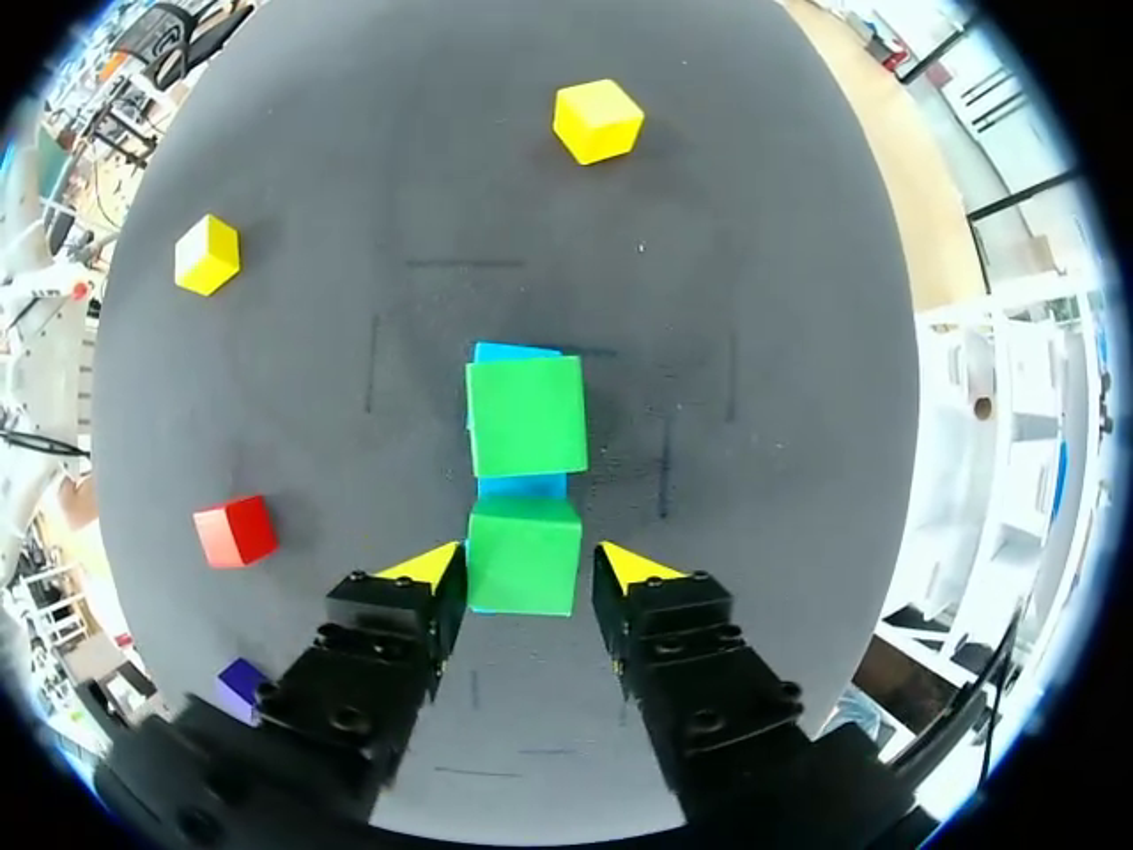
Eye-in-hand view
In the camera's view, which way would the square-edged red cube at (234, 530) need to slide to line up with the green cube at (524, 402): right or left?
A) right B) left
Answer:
A) right
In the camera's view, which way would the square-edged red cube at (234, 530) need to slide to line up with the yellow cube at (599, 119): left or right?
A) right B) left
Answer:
A) right
